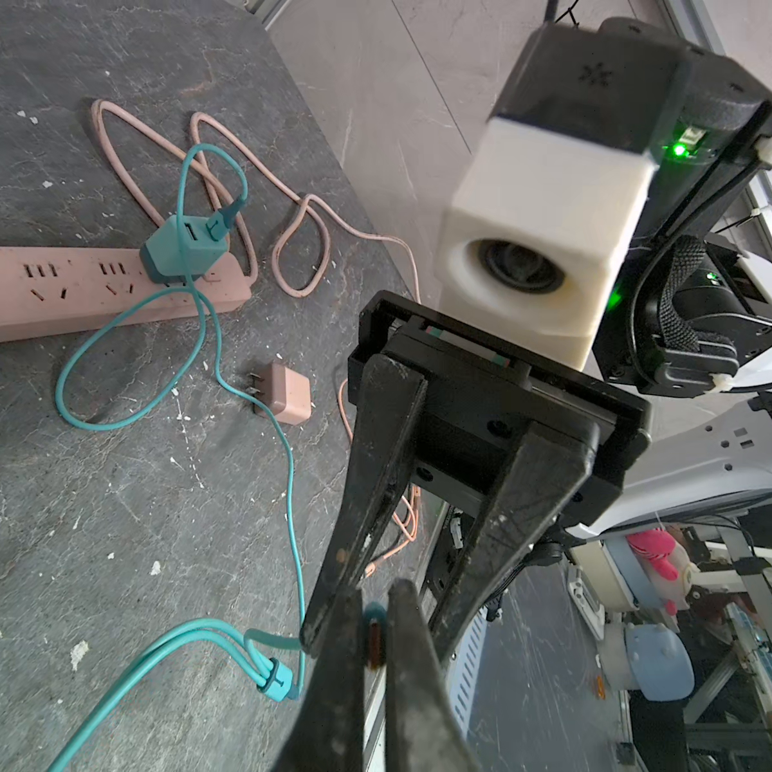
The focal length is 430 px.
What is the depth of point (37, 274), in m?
0.247
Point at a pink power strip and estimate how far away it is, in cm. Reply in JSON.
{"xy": [27, 294], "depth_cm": 23.9}
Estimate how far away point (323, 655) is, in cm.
7.2
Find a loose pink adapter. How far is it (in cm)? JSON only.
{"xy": [288, 394], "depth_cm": 37.4}
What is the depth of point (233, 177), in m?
0.473
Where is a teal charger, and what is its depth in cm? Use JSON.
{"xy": [188, 255], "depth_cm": 29.2}
